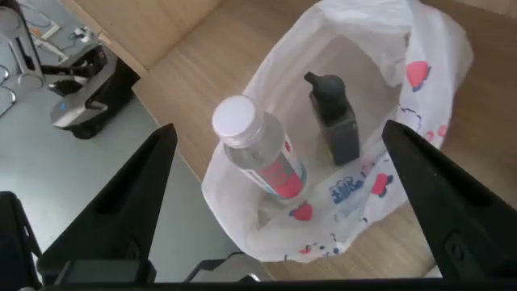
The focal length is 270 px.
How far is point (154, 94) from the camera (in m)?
0.551
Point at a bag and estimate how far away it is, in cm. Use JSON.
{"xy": [388, 44], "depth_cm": 32.1}
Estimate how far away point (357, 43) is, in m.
0.360
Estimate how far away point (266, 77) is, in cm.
32.3
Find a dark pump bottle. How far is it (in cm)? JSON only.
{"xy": [331, 105], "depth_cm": 26.1}
